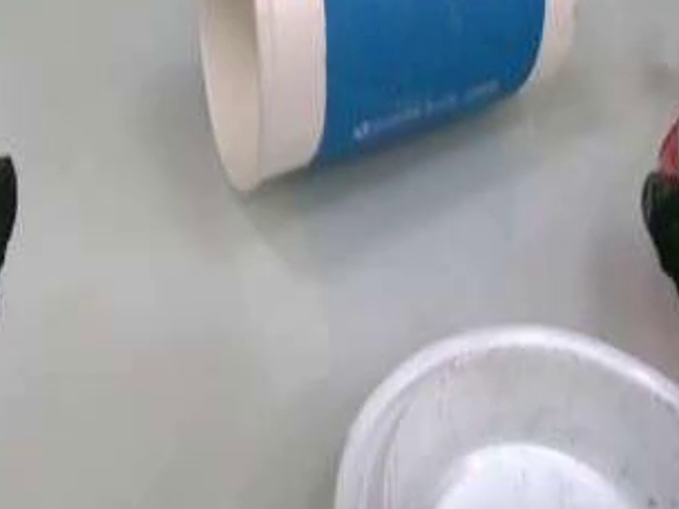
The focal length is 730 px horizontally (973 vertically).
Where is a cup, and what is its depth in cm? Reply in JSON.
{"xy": [378, 3], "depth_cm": 21.6}
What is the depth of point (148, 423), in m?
0.199
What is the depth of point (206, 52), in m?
0.279
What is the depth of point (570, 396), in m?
0.182
